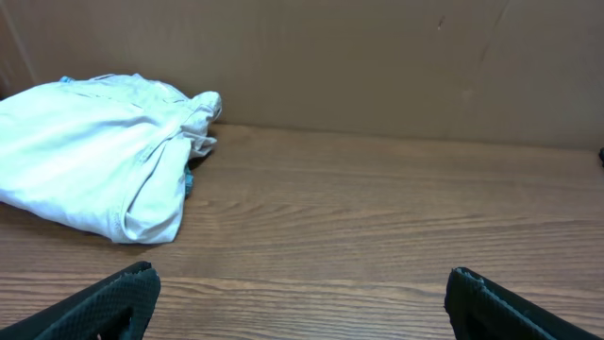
Measured from the camera, the point at column 546, row 91 is 23.4 in away.
Between the point at column 444, row 103 and the point at column 150, row 101, the lens is nearest to the point at column 150, row 101.
The distance between the camera and the point at column 339, row 246 comes out to 13.7 in.
A string stretched from the point at column 444, row 103 to the point at column 386, row 258 would measure 15.6 in.
